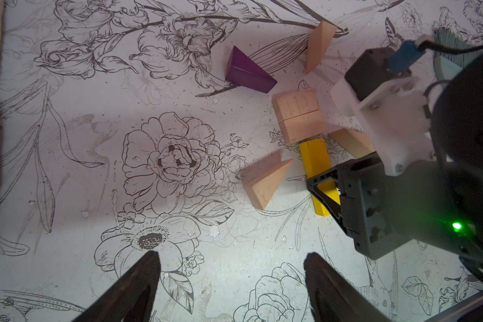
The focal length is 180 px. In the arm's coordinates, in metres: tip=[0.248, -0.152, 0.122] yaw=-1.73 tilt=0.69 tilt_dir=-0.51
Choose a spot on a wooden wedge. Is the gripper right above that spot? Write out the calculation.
Wooden wedge: pixel (266, 182)
Spot straight below the gripper: (206, 225)
Error right in the image ≈ 0.060 m
Error up in the image ≈ 0.044 m
Image right, in the arm's axes = (cos(yaw), sin(yaw)) = (cos(-1.73), sin(-1.73)) = (-0.159, -0.987)
Image up, in the arm's axes = (-sin(yaw), cos(yaw)) = (0.987, -0.159)
Move = error right × image right + error up × image up = 0.060 × (-0.159, -0.987) + 0.044 × (0.987, -0.159) = (0.034, -0.066) m
Goal = tip + move = (0.248, -0.152) + (0.034, -0.066) = (0.282, -0.218) m
Distance to move = √(0.034² + (-0.066)²) = 0.074 m
Lined up (within 0.02 m)? 0.074 ≥ 0.02, so no
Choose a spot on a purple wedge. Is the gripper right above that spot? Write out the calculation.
Purple wedge: pixel (248, 72)
Spot straight below the gripper: (206, 225)
Error right in the image ≈ 0.040 m
Error up in the image ≈ 0.160 m
Image right, in the arm's axes = (cos(yaw), sin(yaw)) = (cos(-1.73), sin(-1.73)) = (-0.159, -0.987)
Image up, in the arm's axes = (-sin(yaw), cos(yaw)) = (0.987, -0.159)
Move = error right × image right + error up × image up = 0.040 × (-0.159, -0.987) + 0.160 × (0.987, -0.159) = (0.152, -0.065) m
Goal = tip + move = (0.248, -0.152) + (0.152, -0.065) = (0.400, -0.217) m
Distance to move = √(0.152² + (-0.065)²) = 0.165 m
Lined up (within 0.02 m)? 0.165 ≥ 0.02, so no
